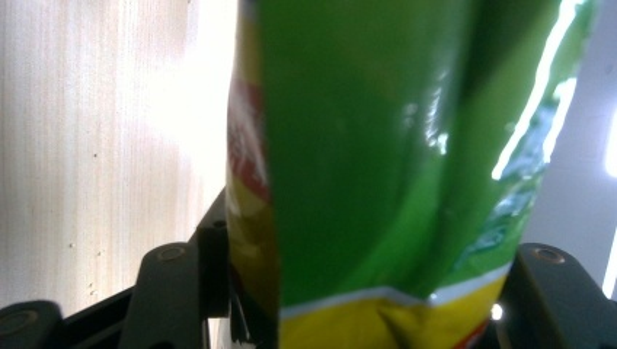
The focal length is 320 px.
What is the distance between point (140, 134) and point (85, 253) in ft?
0.244

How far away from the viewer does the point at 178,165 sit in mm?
237

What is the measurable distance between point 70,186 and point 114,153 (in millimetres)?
30

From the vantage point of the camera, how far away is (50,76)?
0.455 ft

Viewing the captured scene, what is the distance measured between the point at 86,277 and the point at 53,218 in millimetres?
42

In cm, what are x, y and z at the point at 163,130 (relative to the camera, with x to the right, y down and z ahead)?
(-9.9, -3.0, 21.6)

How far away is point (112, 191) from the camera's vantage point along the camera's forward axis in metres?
0.181

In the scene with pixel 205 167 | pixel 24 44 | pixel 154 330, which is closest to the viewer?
pixel 154 330

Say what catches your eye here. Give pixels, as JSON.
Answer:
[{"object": "pouch", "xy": [377, 146]}]

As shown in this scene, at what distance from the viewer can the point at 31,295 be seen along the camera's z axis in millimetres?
145

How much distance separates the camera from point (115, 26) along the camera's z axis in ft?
0.549

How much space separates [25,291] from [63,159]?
6.2cm

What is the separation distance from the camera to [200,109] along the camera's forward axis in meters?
0.254

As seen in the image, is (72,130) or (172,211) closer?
(72,130)

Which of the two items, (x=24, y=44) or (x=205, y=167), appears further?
(x=205, y=167)

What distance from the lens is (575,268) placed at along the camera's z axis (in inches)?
2.67

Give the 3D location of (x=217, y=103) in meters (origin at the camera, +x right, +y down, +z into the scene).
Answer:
(-0.080, -0.062, 0.278)

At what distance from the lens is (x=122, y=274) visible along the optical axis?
0.648ft
